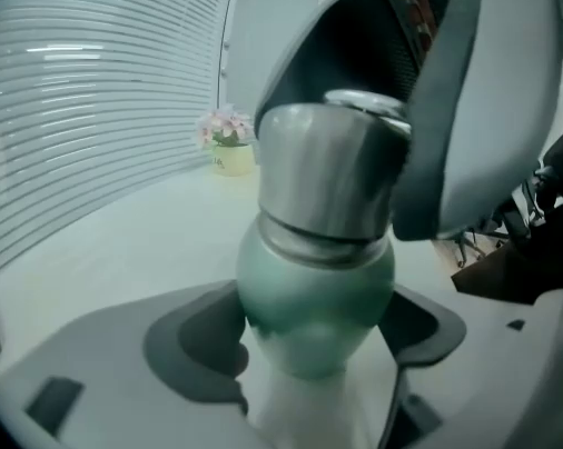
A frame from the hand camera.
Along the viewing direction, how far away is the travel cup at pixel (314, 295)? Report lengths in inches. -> That's 2.7 inches.
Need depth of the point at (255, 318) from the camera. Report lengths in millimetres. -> Its depth is about 92 millimetres.
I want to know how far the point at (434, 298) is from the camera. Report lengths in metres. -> The point at (434, 298) sits about 0.127 metres away.
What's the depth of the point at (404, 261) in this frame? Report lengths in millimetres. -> It's roughly 176 millimetres from the lens.
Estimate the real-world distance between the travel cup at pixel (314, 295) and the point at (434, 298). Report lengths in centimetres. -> 16.1 centimetres or so.
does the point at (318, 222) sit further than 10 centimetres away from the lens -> no
